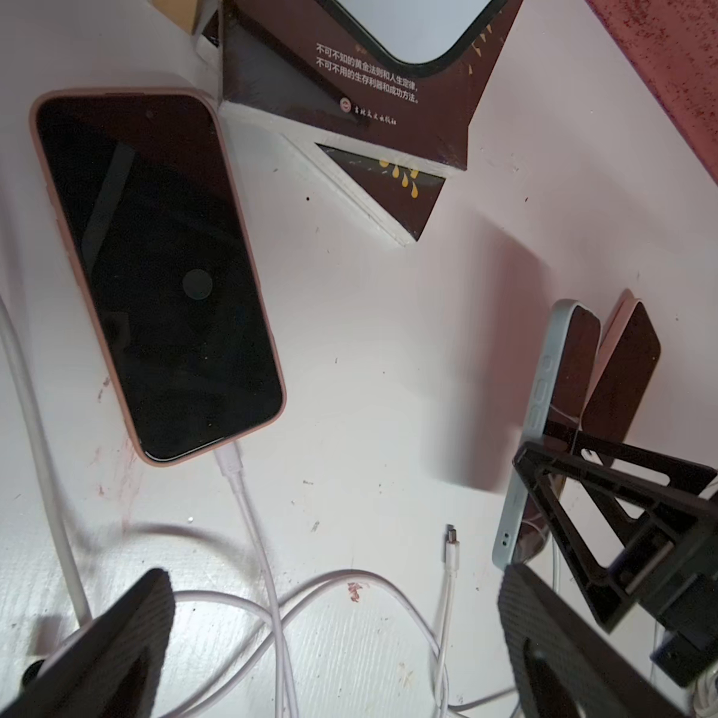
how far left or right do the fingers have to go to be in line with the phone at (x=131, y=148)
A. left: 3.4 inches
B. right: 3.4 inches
A
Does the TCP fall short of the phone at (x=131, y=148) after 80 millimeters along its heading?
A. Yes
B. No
A
